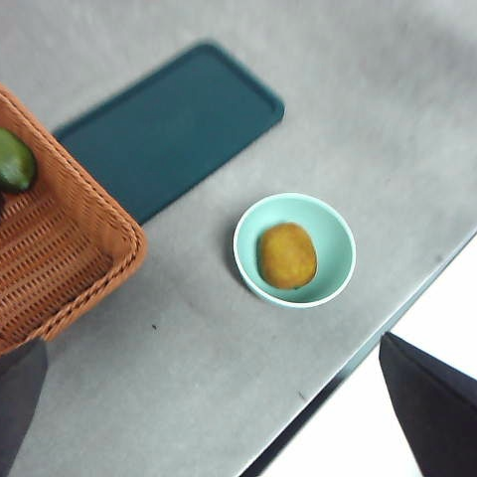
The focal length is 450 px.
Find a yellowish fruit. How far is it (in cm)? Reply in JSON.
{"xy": [288, 254], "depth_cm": 44.5}
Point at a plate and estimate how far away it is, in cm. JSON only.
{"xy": [173, 124], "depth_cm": 55.9}
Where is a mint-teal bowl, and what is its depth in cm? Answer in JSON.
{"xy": [334, 224], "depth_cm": 46.2}
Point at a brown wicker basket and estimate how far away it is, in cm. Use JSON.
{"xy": [38, 259], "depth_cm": 46.8}
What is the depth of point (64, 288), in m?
0.457
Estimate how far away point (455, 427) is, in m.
0.089
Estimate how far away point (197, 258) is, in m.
0.488
